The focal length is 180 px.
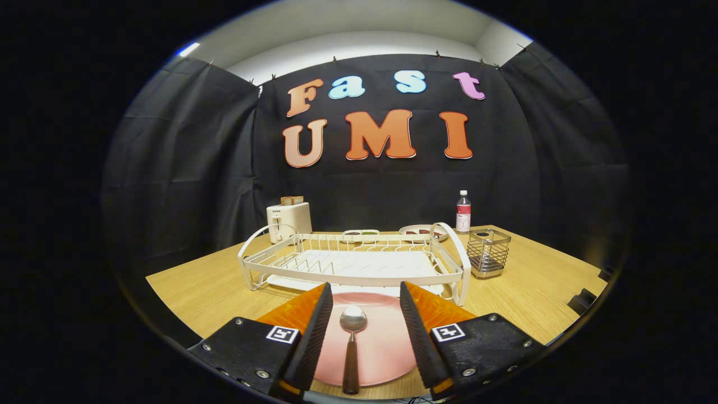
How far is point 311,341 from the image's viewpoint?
0.068 meters

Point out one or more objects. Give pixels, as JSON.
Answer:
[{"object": "wooden table", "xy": [521, 297]}]

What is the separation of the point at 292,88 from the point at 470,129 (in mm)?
1140

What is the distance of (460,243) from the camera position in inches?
10.28

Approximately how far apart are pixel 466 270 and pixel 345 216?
2.478ft

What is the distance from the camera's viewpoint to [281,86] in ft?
2.971

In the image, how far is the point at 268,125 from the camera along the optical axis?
0.940 m

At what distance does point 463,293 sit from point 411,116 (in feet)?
3.046

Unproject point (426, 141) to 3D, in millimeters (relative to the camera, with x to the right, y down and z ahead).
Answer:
(321, -391, 829)

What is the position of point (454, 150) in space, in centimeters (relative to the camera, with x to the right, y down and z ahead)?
(46.9, -34.4, 81.2)

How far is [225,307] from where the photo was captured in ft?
0.733

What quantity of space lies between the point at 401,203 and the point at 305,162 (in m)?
0.568

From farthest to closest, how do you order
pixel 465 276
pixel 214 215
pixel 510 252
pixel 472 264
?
pixel 214 215
pixel 510 252
pixel 472 264
pixel 465 276

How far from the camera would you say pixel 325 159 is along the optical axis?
0.920 metres

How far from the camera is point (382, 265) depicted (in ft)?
1.418

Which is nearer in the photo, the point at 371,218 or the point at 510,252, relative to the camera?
the point at 510,252

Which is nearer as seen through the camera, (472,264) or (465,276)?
(465,276)

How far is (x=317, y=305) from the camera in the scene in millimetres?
105
